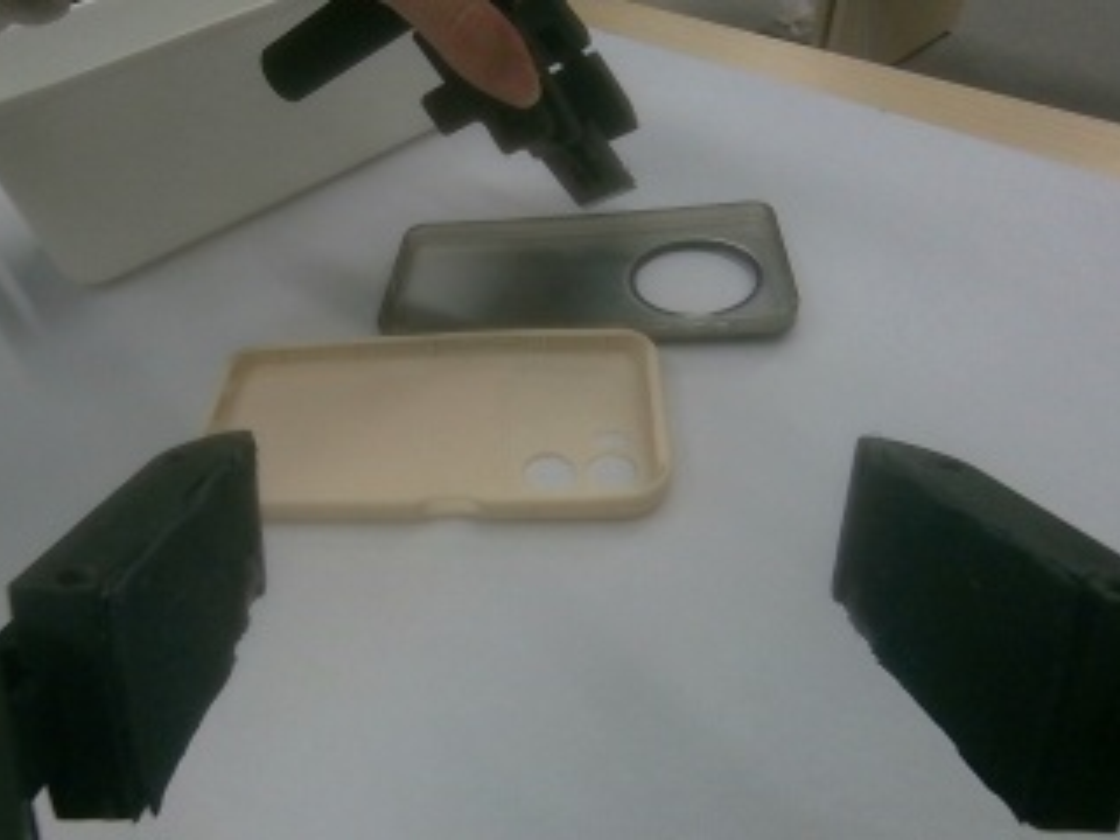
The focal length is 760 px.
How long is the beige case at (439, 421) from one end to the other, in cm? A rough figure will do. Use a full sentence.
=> The length of the beige case at (439, 421) is about 17 cm.
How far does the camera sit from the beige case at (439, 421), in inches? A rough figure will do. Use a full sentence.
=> The depth of the beige case at (439, 421) is 11 in.
